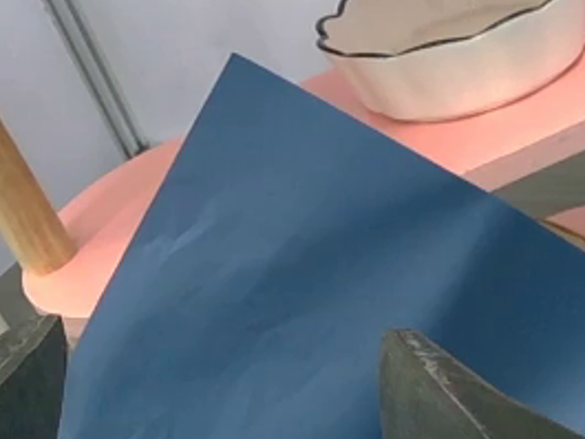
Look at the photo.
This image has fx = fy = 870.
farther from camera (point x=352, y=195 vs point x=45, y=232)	Point x=45, y=232.
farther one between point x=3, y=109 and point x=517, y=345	Point x=3, y=109.
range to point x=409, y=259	38cm.
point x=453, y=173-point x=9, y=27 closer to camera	Point x=453, y=173.
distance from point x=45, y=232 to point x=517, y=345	24cm.
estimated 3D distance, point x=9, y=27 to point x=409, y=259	75cm.
